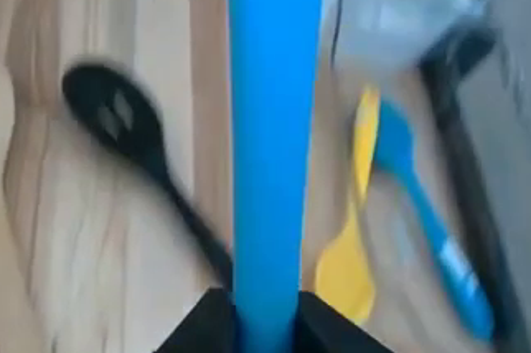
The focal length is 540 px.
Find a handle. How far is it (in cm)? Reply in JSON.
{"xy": [464, 287], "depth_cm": 38.5}
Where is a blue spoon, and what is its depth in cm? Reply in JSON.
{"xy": [394, 147], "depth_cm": 42.1}
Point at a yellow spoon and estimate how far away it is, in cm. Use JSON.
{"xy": [343, 268], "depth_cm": 35.5}
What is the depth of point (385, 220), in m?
0.409
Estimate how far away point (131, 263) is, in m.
0.327
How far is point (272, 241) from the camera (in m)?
0.088
